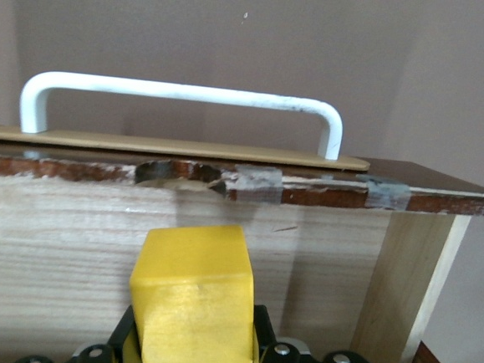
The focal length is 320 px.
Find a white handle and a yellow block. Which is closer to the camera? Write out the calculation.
White handle: at (33, 99), depth ~ 15.7 cm
Yellow block: at (191, 283), depth ~ 12.6 cm
Depths: 12.6 < 15.7
Closer to the camera: yellow block
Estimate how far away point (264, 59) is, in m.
0.30
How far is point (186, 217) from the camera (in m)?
0.22
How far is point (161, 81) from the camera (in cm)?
29.6
